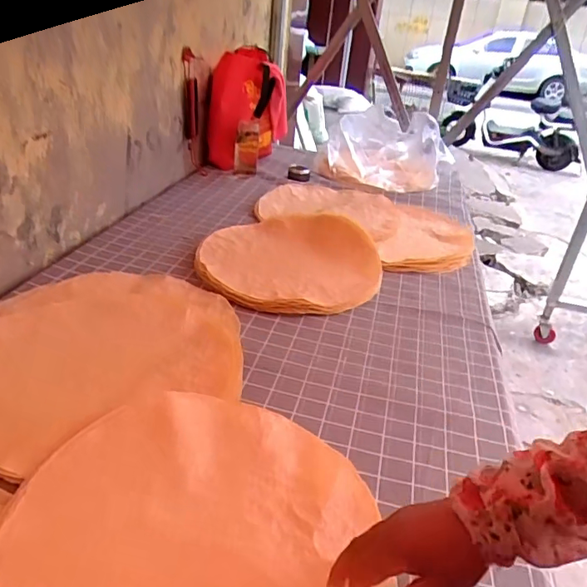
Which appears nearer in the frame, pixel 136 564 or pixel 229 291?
pixel 136 564

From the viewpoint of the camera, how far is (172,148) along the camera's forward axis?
4.610 ft

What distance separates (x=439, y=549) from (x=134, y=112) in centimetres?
116.6

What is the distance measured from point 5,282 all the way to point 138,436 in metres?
0.504

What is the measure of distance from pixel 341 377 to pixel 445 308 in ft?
0.995

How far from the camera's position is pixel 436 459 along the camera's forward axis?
625mm

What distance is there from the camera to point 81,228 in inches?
42.60

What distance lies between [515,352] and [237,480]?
182.1 centimetres

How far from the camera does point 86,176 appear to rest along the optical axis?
3.570 feet

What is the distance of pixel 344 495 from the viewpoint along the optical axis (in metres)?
0.544

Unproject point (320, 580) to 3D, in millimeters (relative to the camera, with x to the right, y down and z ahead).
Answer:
(24, 259, 461)

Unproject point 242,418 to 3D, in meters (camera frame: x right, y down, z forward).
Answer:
(-0.062, 0.151, 0.615)

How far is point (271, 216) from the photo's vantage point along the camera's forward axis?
3.928ft

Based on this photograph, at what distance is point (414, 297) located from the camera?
0.971 meters

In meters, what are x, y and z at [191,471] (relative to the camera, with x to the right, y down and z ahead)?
(-0.110, 0.192, 0.551)

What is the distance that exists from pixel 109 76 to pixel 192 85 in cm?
41.4

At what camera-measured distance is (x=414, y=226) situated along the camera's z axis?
1284mm

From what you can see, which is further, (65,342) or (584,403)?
(584,403)

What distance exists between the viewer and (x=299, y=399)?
0.693m

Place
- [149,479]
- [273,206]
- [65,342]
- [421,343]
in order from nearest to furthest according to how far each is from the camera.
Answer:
[149,479], [65,342], [421,343], [273,206]

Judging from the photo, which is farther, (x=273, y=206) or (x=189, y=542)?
(x=273, y=206)

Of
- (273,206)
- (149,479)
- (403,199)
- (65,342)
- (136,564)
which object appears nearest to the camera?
(136,564)

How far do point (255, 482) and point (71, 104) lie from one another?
83.1 cm
